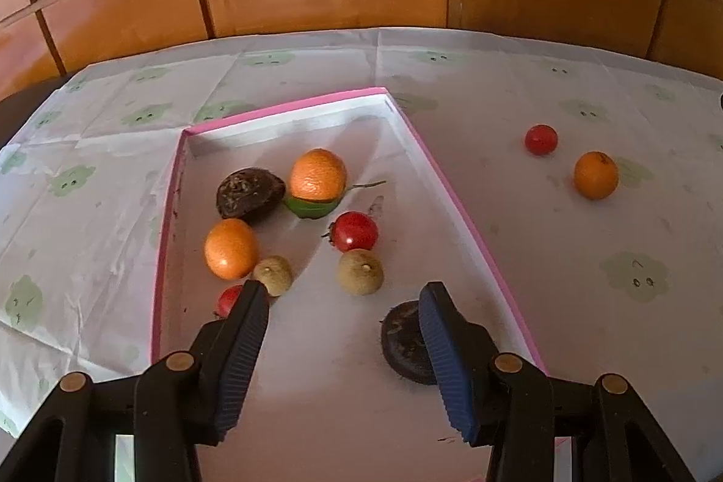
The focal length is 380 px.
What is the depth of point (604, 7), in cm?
44.1
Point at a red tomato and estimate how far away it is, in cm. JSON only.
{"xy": [353, 231], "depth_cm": 22.7}
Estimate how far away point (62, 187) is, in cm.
32.4
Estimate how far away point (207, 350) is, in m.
0.080
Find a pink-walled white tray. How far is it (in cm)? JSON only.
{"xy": [333, 438], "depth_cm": 16.0}
